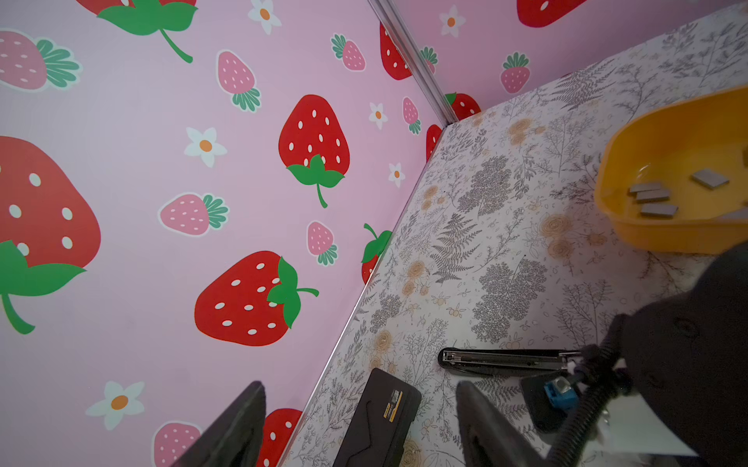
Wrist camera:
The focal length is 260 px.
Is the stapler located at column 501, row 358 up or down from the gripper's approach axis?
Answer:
down
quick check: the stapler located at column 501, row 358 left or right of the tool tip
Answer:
right
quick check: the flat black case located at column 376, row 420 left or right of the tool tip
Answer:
right
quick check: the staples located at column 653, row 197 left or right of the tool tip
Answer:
right
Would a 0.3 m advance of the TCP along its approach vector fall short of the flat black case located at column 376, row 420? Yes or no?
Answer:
no
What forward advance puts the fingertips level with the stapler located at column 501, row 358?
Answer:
0.156 m
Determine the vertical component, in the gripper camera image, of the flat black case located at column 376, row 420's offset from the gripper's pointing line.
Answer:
0.291 m down
